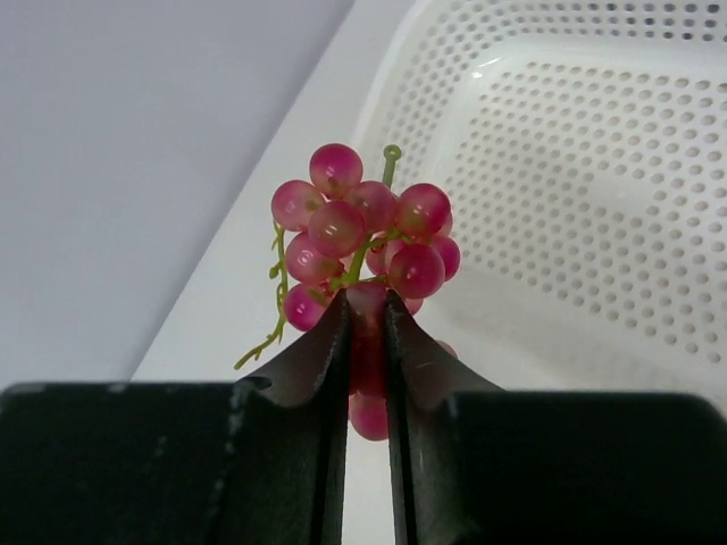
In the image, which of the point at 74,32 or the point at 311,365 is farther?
the point at 74,32

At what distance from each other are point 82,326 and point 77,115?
315 mm

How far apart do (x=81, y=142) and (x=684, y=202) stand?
553mm

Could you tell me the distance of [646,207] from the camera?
0.970ft

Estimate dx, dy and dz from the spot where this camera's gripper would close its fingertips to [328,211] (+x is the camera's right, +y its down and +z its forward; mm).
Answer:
(-12, -38, 1)

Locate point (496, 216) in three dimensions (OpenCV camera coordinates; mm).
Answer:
(104, -48, 359)

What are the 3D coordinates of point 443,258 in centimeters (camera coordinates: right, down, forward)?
(2.8, -0.6, 16.7)

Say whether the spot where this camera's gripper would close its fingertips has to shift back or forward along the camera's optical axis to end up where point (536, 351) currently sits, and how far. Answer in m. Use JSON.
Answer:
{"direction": "forward", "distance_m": 0.182}

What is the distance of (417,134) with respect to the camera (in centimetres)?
40.4

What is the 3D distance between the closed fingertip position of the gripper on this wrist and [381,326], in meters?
0.011

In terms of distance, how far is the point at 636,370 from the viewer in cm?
28.8

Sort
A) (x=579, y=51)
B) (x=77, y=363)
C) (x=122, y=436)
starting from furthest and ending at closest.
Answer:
(x=77, y=363), (x=579, y=51), (x=122, y=436)

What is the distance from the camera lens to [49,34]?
39.7cm

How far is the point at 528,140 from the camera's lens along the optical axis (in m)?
0.352

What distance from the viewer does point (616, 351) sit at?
0.296 m

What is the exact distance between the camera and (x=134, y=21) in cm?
42.6

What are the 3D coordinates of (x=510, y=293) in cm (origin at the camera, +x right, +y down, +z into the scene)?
(11.1, 1.4, 34.6)

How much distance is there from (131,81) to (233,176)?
0.175m

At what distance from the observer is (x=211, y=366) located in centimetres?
59.4

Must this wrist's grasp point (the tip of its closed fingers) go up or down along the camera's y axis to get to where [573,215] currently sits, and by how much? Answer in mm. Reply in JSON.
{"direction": "up", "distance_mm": 61}

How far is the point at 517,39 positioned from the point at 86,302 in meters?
0.611

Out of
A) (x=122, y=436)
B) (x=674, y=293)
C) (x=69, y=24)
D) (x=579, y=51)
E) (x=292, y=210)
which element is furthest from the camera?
(x=69, y=24)

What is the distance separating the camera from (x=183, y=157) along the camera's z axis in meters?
0.548

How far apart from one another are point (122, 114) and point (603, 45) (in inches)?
18.28

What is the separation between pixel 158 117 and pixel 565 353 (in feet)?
1.581

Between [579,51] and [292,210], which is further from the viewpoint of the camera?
[579,51]

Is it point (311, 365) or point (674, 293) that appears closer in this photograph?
point (311, 365)
